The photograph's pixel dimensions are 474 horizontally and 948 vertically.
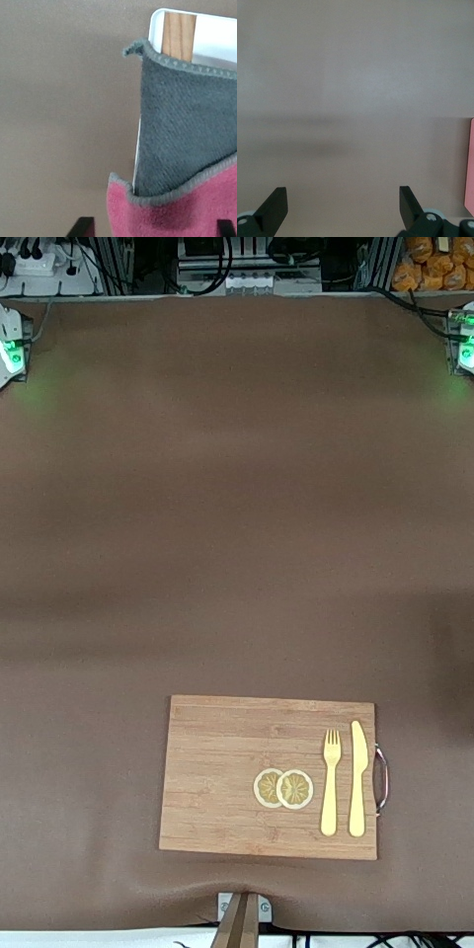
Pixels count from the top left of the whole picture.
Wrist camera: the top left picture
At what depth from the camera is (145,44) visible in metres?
0.17

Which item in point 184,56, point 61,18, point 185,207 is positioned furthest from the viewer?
point 61,18

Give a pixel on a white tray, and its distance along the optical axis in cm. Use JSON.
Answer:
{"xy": [219, 41], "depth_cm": 24.4}

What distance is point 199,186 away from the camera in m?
0.17

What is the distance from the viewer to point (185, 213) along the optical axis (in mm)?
168

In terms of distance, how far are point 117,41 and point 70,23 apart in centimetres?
4.2

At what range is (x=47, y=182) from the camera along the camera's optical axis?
1.131ft

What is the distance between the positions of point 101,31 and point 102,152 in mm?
111

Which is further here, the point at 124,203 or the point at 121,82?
the point at 121,82

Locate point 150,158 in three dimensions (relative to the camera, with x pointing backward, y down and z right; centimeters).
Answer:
(-16.4, 2.0, 1.7)

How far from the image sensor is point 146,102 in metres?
0.16

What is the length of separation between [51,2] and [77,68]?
0.189 feet

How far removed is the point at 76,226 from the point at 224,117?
0.286ft

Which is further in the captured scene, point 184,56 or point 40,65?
point 40,65

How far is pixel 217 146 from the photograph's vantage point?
16.6 centimetres

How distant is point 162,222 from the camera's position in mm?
169

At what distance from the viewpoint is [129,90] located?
0.29 meters

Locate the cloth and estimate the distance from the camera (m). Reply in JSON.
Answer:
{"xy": [189, 196], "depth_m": 0.165}

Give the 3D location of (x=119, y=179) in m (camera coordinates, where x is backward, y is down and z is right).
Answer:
(-0.190, 0.035, 0.001)
